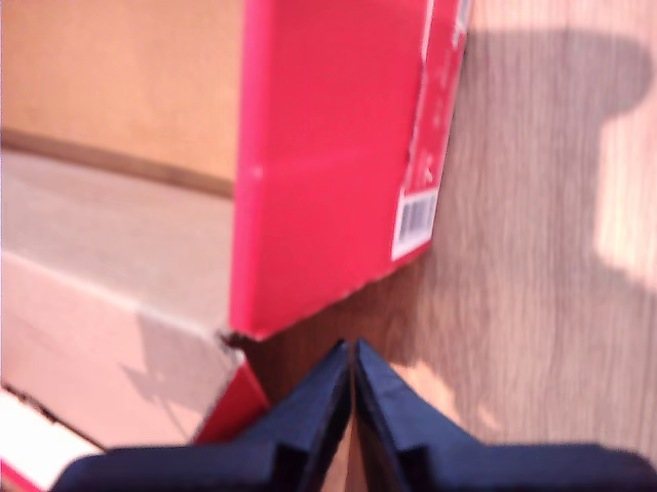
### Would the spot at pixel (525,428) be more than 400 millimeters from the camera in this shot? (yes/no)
no

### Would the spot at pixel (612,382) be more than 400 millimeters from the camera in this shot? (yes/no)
no

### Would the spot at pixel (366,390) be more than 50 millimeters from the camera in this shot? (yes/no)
yes

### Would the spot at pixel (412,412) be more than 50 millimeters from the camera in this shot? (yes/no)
yes

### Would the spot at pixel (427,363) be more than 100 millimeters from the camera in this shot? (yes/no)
yes

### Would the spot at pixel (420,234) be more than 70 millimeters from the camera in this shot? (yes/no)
yes

